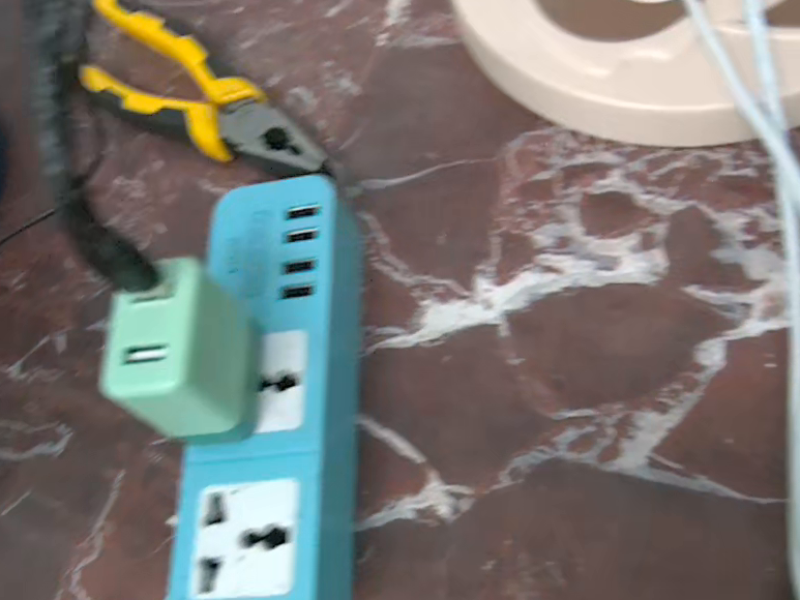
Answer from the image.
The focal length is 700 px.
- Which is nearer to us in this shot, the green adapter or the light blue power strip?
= green adapter
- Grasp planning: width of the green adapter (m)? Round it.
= 0.04
